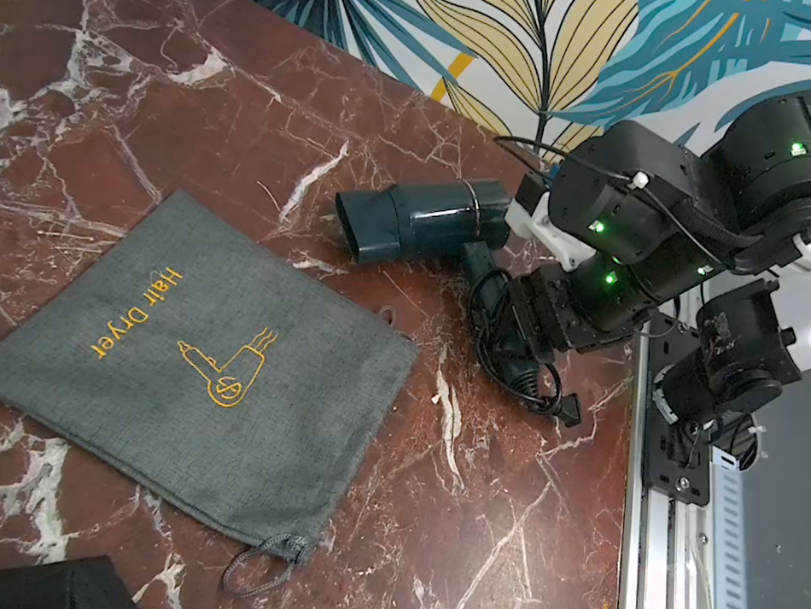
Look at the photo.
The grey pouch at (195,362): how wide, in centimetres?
My estimate is 24.9 centimetres.

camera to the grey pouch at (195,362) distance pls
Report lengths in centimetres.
The depth is 44.0 centimetres.

